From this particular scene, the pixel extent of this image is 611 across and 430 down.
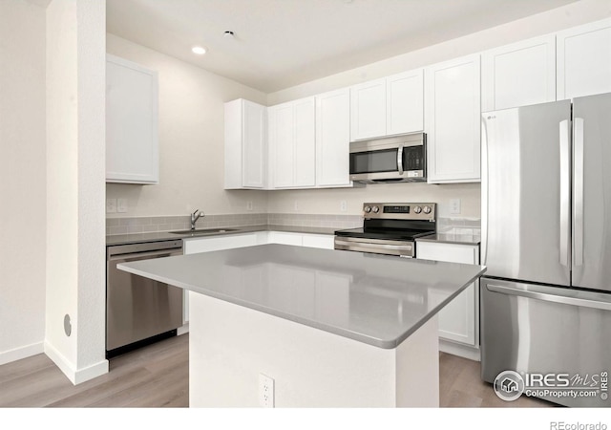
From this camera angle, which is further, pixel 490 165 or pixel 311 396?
pixel 490 165

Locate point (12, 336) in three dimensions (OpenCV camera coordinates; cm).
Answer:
(-225, 94, 264)

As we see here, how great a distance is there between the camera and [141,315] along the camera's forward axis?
2795 millimetres

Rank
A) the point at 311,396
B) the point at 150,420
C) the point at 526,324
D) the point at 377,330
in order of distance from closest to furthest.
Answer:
the point at 377,330 < the point at 311,396 < the point at 150,420 < the point at 526,324

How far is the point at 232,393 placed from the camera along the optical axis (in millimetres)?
1474

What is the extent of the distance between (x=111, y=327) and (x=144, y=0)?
98.1 inches

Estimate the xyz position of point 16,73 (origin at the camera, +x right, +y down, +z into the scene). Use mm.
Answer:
(-2211, -1085, 2625)

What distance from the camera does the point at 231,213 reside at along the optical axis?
169 inches

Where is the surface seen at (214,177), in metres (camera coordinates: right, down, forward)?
(-1.09, -0.45, 4.11)

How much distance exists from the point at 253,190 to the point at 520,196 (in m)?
3.21

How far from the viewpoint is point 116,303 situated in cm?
263

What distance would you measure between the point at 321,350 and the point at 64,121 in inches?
97.6

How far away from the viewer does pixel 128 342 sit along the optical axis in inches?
106

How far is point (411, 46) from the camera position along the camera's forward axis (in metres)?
3.37

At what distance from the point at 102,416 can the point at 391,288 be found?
4.69 ft

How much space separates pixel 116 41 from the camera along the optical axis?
10.4 ft

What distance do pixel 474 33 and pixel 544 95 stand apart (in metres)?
1.04

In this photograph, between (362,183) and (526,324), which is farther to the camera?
(362,183)

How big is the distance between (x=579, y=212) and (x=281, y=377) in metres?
1.88

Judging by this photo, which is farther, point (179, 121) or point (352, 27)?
point (179, 121)

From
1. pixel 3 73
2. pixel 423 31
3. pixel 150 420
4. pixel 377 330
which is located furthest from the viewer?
pixel 423 31

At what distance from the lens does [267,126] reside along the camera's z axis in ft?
14.1

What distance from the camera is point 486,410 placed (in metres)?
1.81
